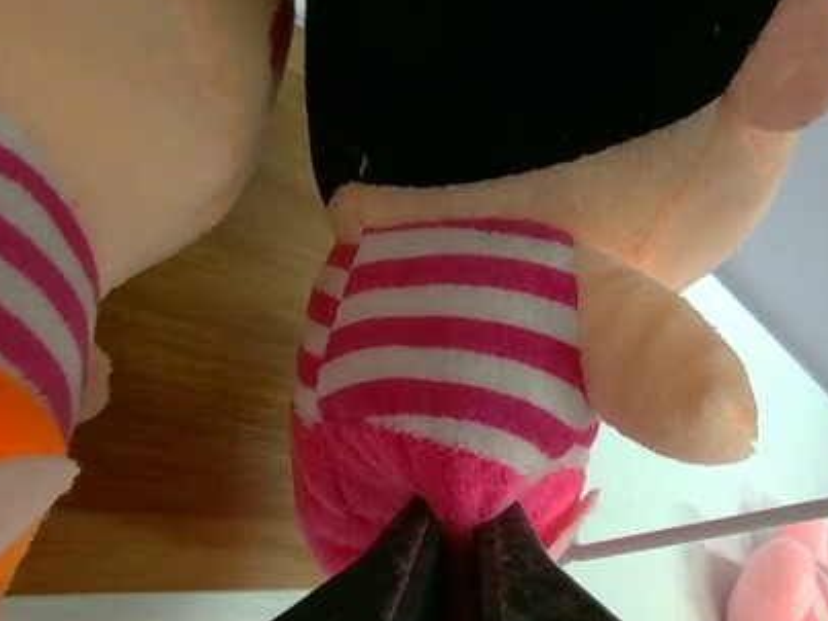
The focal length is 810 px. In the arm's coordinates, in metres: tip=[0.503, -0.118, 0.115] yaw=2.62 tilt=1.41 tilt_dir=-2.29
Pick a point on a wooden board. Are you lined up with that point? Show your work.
Wooden board: pixel (177, 506)
Where the gripper would land if lowered vertically: (465, 508)
Offset right in the image ≈ -0.010 m
Offset up in the image ≈ 0.018 m
Image right, in the arm's axes = (cos(yaw), sin(yaw)) = (cos(2.62), sin(2.62)) = (-0.867, 0.498)
Image up, in the arm's axes = (-sin(yaw), cos(yaw)) = (-0.498, -0.867)
Move = offset right × image right + offset up × image up = -0.010 × (-0.867, 0.498) + 0.018 × (-0.498, -0.867) = (0.000, -0.021) m
New position = tip + move = (0.503, -0.118) + (0.000, -0.021) = (0.503, -0.139) m
Distance to move = √(0.000² + (-0.021)²) = 0.021 m
Lined up (within 0.02 m)? 0.021 ≥ 0.02, so no
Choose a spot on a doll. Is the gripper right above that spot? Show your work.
Doll: pixel (54, 81)
Where the gripper would land if lowered vertically: (465, 508)
Offset right in the image ≈ -0.084 m
Offset up in the image ≈ 0.039 m
Image right, in the arm's axes = (cos(yaw), sin(yaw)) = (cos(2.62), sin(2.62)) = (-0.867, 0.498)
Image up, in the arm's axes = (-sin(yaw), cos(yaw)) = (-0.498, -0.867)
Move = offset right × image right + offset up × image up = -0.084 × (-0.867, 0.498) + 0.039 × (-0.498, -0.867) = (0.053, -0.076) m
New position = tip + move = (0.503, -0.118) + (0.053, -0.076) = (0.556, -0.194) m
Distance to move = √(0.053² + (-0.076)²) = 0.093 m
Lined up (within 0.02 m)? 0.093 ≥ 0.02, so no
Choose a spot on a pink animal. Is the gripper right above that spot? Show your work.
Pink animal: pixel (816, 585)
Where the gripper would land if lowered vertically: (465, 508)
Offset right in the image ≈ 0.318 m
Offset up in the image ≈ 0.047 m (measured parallel to the ground, though from here the point appears below the landing spot)
Image right, in the arm's axes = (cos(yaw), sin(yaw)) = (cos(2.62), sin(2.62)) = (-0.867, 0.498)
Image up, in the arm's axes = (-sin(yaw), cos(yaw)) = (-0.498, -0.867)
Move = offset right × image right + offset up × image up = 0.318 × (-0.867, 0.498) + 0.047 × (-0.498, -0.867) = (-0.299, 0.118) m
New position = tip + move = (0.503, -0.118) + (-0.299, 0.118) = (0.204, 0.000) m
Distance to move = √((-0.299)² + 0.118²) = 0.321 m
Lined up (within 0.02 m)? 0.321 ≥ 0.02, so no
